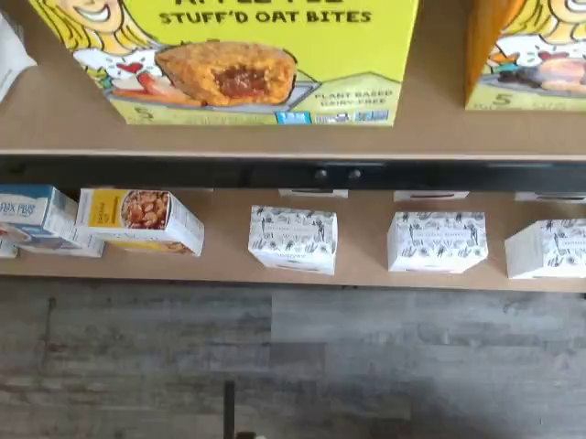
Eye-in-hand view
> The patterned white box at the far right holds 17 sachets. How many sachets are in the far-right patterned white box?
17 sachets
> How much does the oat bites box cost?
The photo doesn't show a price for it, so I can't tell.
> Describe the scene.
Two tan shelves with dark edging between them hold packaged goods, seen from above at an angle. The upper shelf has large, colourful boxes with cartoon figures, and the lower one has a row of smaller boxes, several of them white with a dark pattern. Below the shelves is a grey wood-look floor.
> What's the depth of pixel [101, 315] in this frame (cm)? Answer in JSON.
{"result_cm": 104.1}
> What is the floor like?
It is a grey floor with a wood-plank look.
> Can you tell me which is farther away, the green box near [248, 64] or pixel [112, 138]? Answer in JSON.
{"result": "pixel [112, 138]"}
